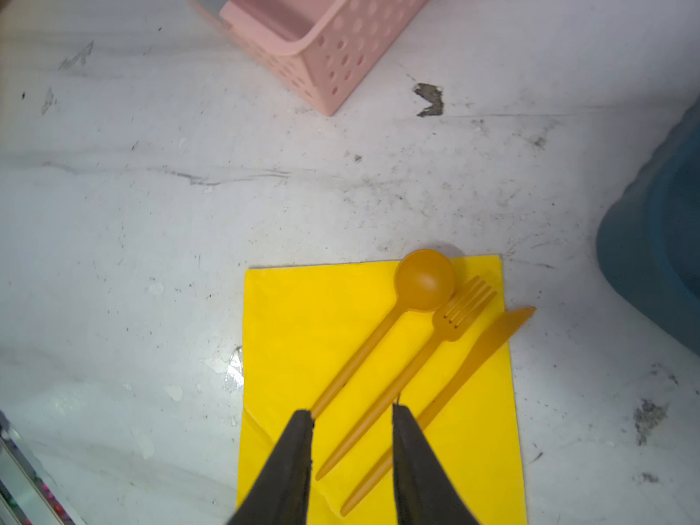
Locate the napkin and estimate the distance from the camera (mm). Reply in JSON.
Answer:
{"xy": [295, 318], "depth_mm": 234}

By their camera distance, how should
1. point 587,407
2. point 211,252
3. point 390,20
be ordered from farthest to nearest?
point 211,252 > point 390,20 > point 587,407

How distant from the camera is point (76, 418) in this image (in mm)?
260

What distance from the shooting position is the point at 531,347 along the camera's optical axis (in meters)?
0.208

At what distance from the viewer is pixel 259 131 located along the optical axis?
0.261m

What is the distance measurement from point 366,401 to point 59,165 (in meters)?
0.369

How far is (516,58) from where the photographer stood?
229mm

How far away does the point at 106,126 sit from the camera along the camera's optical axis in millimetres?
291

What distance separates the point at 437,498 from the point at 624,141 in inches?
10.42

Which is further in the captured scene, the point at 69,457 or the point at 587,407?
the point at 69,457

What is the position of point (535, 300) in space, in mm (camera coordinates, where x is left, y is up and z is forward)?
(-130, -25, 210)

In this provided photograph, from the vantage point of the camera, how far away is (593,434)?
0.643 feet

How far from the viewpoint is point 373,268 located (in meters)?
0.229

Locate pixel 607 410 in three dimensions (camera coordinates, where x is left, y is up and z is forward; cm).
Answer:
(-16.8, -9.0, 19.6)

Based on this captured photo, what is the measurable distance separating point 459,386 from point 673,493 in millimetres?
134

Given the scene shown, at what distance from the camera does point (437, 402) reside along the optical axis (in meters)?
0.210

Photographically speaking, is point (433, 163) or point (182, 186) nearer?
point (433, 163)

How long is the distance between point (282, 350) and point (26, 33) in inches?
17.79
